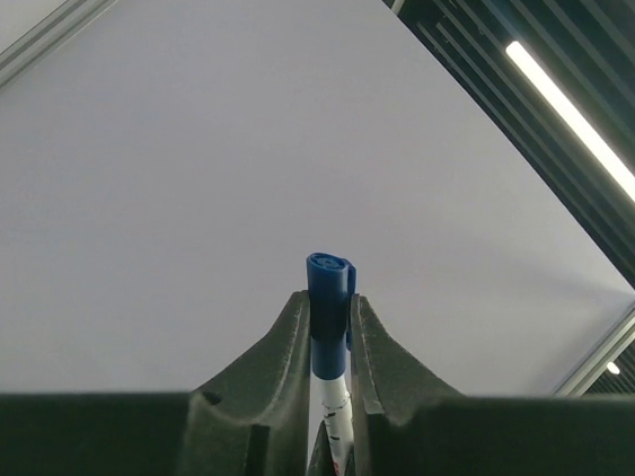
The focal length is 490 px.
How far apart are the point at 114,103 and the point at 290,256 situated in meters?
0.381

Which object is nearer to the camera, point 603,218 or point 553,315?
point 553,315

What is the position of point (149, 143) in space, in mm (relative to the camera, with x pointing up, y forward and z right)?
(155, 809, -275)

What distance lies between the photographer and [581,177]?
9.448ft

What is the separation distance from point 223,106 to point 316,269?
73.3cm

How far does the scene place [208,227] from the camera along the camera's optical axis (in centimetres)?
81.2

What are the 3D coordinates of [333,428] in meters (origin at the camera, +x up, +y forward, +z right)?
(-0.067, 0.170, 0.006)

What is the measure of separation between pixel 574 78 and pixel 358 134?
2.100 m

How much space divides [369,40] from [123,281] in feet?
1.907

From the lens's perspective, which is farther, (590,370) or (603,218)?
(603,218)

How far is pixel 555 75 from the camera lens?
246.9cm

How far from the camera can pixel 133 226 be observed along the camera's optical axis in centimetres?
80.3

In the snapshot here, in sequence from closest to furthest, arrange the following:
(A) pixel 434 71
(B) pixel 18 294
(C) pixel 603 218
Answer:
(B) pixel 18 294 → (A) pixel 434 71 → (C) pixel 603 218

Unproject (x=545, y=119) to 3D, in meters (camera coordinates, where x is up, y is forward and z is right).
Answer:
(0.700, 2.783, 1.340)

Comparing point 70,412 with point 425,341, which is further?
point 425,341

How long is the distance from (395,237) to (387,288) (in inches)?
3.49

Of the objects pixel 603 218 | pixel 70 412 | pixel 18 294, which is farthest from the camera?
pixel 603 218

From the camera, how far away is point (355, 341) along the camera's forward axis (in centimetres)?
10.4

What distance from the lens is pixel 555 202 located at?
859mm

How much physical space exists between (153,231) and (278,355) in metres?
0.757

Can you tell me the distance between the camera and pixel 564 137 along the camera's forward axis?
2.770 meters

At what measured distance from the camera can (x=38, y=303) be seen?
0.786 metres

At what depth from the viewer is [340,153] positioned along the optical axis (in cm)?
83.3
